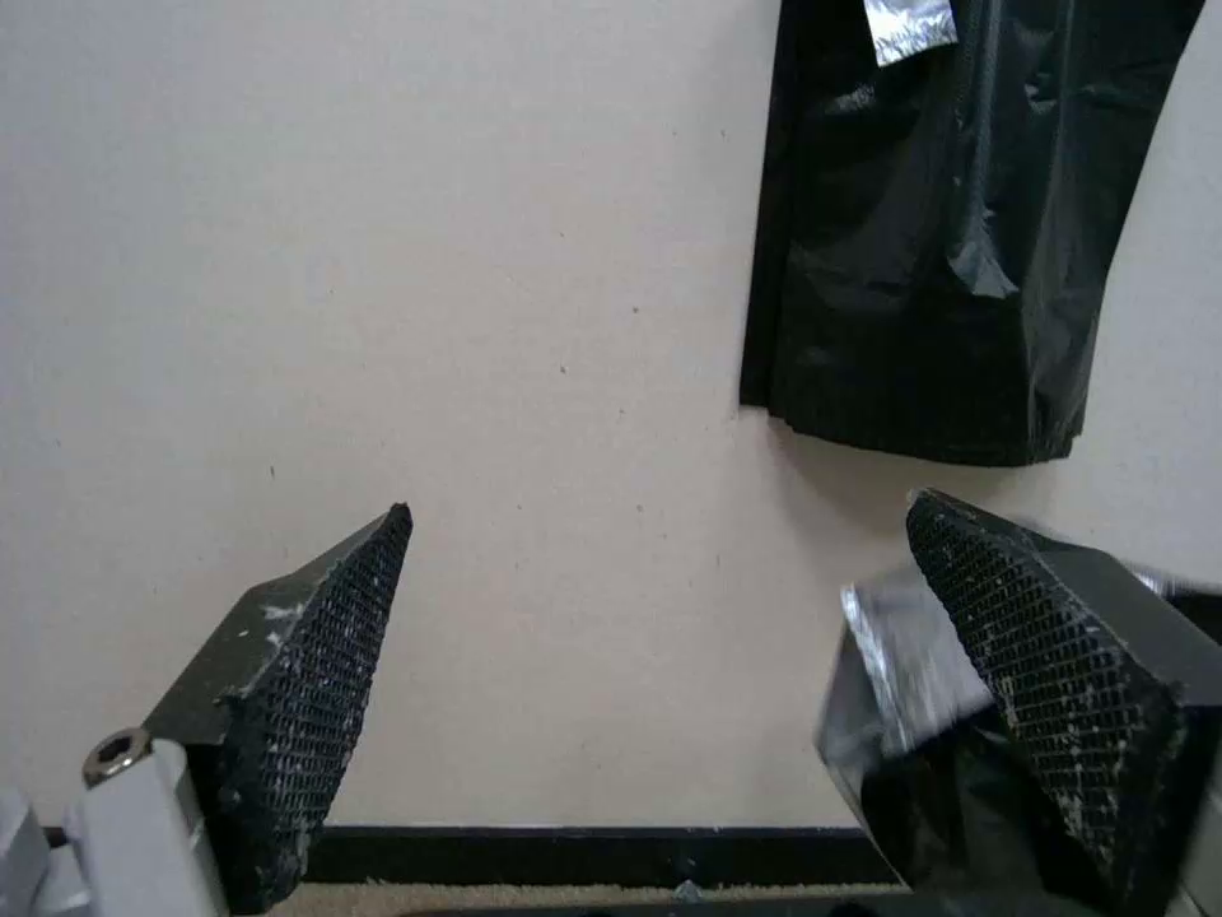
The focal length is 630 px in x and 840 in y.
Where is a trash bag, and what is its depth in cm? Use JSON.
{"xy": [948, 189], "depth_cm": 43.7}
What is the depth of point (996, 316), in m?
0.45
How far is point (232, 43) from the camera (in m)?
0.47
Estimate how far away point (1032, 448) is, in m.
0.49
